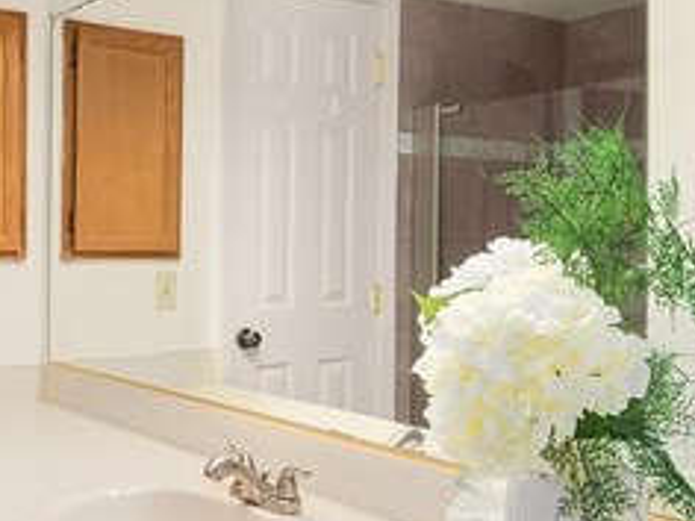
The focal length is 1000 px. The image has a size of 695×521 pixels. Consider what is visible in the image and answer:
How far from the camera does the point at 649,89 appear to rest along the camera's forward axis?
1296 mm

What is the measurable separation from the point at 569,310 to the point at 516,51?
0.68m

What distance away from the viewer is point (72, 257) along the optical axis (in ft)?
8.00

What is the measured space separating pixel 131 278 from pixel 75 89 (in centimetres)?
51

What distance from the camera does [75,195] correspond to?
2.43 m

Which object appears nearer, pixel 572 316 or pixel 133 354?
pixel 572 316

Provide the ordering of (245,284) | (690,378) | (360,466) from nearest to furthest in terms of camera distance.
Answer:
(690,378) < (360,466) < (245,284)

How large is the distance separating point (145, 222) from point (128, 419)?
46 cm

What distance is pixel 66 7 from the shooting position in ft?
8.12

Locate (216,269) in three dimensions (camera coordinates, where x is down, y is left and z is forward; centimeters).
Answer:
(2, 28, 207)

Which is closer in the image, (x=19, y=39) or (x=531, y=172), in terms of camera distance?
(x=531, y=172)

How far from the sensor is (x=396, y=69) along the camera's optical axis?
66.0 inches

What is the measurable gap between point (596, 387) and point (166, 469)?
1131mm

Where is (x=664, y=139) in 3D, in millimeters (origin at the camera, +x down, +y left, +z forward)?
(-132, -354, 1260)

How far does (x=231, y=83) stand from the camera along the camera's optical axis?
6.68 ft

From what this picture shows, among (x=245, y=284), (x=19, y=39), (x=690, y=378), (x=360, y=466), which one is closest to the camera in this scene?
(x=690, y=378)

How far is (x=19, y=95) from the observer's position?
247 cm

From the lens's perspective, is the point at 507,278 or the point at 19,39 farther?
the point at 19,39

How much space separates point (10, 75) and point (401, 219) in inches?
51.0

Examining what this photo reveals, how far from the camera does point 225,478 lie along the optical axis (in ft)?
5.18

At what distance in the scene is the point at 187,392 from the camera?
2.07 m

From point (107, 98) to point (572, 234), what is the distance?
66.0 inches

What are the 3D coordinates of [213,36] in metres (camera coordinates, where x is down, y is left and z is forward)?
(-0.45, 0.28, 2.09)
